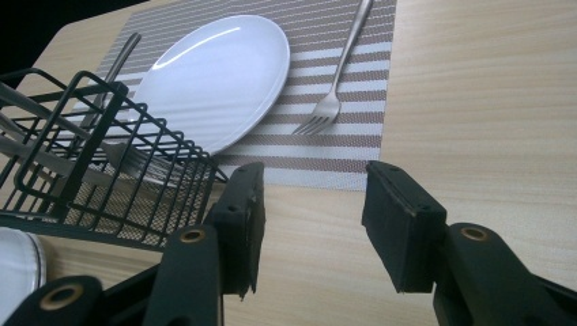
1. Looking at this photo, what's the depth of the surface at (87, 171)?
The depth is 196 mm.
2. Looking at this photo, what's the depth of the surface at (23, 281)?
The depth is 285 mm.
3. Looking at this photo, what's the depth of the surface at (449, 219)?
The depth is 190 mm.
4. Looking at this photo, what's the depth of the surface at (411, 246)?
The depth is 71 mm.
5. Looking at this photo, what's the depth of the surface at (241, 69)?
The depth is 327 mm.
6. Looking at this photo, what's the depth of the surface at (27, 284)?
The depth is 279 mm.
